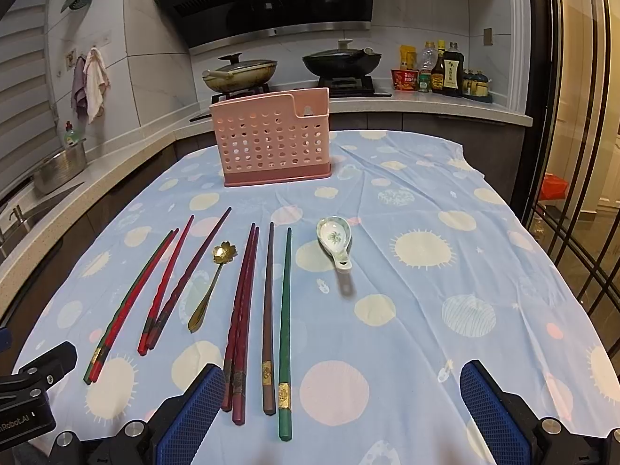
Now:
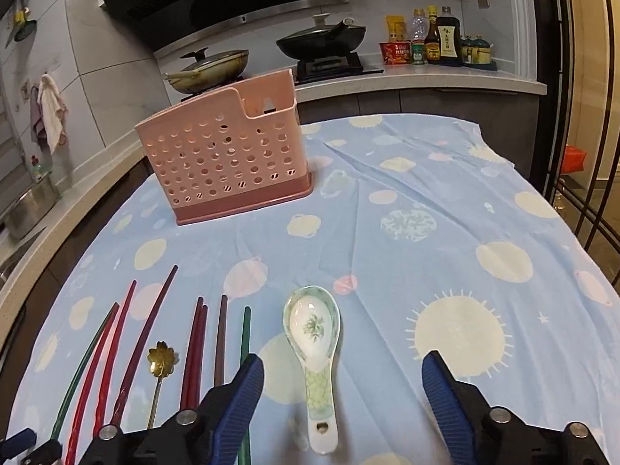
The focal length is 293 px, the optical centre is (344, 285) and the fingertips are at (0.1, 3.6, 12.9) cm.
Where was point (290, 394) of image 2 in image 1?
[318, 267]
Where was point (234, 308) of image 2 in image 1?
[279, 229]
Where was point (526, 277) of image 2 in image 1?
[470, 228]
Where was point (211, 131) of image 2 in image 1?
[269, 121]
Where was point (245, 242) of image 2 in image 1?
[284, 198]
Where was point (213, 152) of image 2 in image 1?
[268, 136]
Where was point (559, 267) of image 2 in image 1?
[497, 228]
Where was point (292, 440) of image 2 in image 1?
[318, 288]
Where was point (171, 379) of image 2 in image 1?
[231, 264]
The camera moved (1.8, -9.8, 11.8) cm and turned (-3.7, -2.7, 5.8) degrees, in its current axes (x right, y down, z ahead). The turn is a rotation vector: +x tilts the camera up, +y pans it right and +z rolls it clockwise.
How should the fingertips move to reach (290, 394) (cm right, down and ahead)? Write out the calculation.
In image 1: (318, 267)
Lens distortion: small
Without the rotation = (318, 267) rotated by (3.7, 2.7, -5.8) degrees = (329, 250)
Disparity in y = 250 − 394 = -144 px
Pixels from centre = 250 − 285 = -35 px
Depth = (focal length × move down − pixels from centre × move ahead) ÷ disparity = (293 × (-9.8) − (-35) × 11.8) ÷ (-144) = (-2871.4 − (-413)) ÷ (-144) = -2458.4 ÷ (-144) = 17.1 cm
Right of the camera ≈ -3.4 cm
Down from the camera ≈ 6.7 cm
From the fingertips = (right, down, depth) − fingertips = (-3.4, 6.7, 17.1) − (0.1, 3.6, 12.9) = (-3.5, 3.1, 4.2) cm
Between the fingers? no
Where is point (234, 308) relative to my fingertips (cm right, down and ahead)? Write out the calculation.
In image 1: (279, 229)
Lens distortion: small
Without the rotation = (279, 229) rotated by (3.7, 2.7, -5.8) degrees = (286, 216)
Disparity in y = 216 − 308 = -92 px
Pixels from centre = 216 − 285 = -69 px
Depth = (focal length × move down − pixels from centre × move ahead) ÷ disparity = (293 × (-9.8) − (-69) × 11.8) ÷ (-92) = (-2871.4 − (-814.2)) ÷ (-92) = -2057.2 ÷ (-92) = 22.4 cm
Right of the camera ≈ -8.9 cm
Down from the camera ≈ 1.8 cm
From the fingertips = (right, down, depth) − fingertips = (-8.9, 1.8, 22.4) − (0.1, 3.6, 12.9) = (-9.0, -1.8, 9.5) cm
Between the fingers? no
